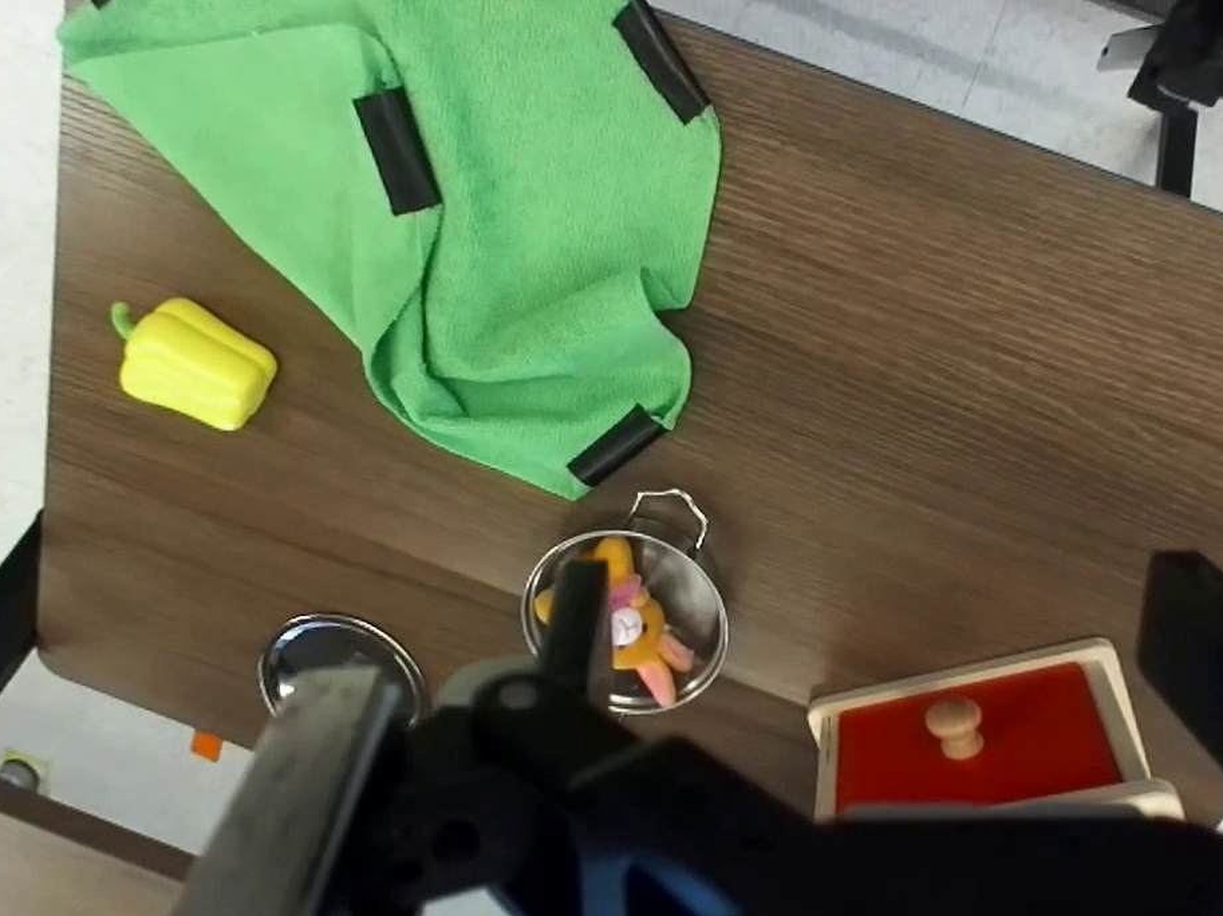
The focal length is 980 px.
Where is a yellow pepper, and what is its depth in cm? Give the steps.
Pixel: (196, 366)
Edge pixels: (168, 408), (205, 308)
Apparent span = sqrt((205 - 168)**2 + (408 - 308)**2) = 107 px
True span ~ 5.1 cm
Distance = focal length * true span / apparent span = 980 * 5.1 / 107 = 46.7 cm
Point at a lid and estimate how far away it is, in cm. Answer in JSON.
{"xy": [326, 642], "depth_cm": 54.1}
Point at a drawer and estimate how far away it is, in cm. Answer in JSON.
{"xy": [1018, 751], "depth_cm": 40.8}
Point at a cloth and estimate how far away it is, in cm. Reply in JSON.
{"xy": [528, 241], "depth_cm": 43.6}
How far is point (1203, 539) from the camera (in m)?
0.44
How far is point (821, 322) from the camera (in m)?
0.43
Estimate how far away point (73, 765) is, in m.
1.69
